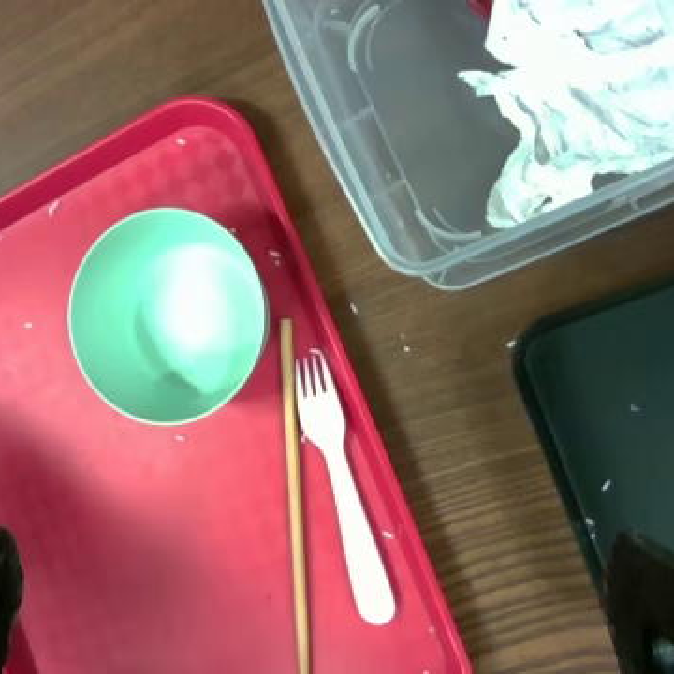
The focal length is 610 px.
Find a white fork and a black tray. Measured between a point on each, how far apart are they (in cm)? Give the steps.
White fork: pixel (322, 418), depth ≈ 35.2 cm
Black tray: pixel (630, 364), depth ≈ 32.0 cm
Difference in the image plane ≈ 16.5 cm
Depth difference = 35.2 - 32.0 = 3.2 cm
Total distance = sqrt(difference in the image plane^2 + depth difference^2) = sqrt(16.5^2 + 3.2^2) = 16.8 cm
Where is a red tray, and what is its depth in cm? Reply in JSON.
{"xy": [139, 506], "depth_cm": 39.2}
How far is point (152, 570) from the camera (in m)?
0.391
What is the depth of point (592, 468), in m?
0.326
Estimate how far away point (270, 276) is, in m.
0.367
